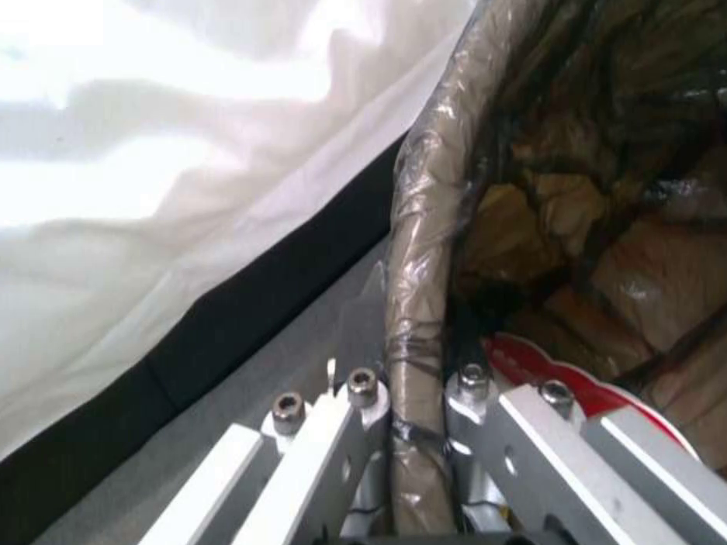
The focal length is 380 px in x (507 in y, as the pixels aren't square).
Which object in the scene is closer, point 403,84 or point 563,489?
point 563,489

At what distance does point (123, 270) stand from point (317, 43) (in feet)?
0.573

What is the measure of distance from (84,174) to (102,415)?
0.203 meters

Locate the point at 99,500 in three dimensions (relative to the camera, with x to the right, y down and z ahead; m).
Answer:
(-0.250, 0.162, 0.353)

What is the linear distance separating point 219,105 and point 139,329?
0.463ft

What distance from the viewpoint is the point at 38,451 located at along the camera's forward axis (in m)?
0.307

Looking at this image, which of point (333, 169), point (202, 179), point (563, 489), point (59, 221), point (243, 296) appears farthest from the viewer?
point (243, 296)

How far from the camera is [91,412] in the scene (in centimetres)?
32.7

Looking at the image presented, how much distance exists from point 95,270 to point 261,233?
120 mm

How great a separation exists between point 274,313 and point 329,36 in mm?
239

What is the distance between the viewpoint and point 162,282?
276 millimetres

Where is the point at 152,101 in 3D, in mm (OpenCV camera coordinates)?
(-121, -73, 216)

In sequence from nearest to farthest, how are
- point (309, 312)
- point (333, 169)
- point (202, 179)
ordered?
point (202, 179) < point (333, 169) < point (309, 312)

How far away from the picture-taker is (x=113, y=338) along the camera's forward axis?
10.52 inches

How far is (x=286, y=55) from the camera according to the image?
10.12 inches

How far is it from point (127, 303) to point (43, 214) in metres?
0.072

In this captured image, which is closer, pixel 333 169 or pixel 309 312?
pixel 333 169

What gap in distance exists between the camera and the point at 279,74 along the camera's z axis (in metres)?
0.260

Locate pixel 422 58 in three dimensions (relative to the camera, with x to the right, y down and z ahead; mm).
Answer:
(53, -145, 342)

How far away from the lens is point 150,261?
0.848 feet

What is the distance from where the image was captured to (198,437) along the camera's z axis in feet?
1.264

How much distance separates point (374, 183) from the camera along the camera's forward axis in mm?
450
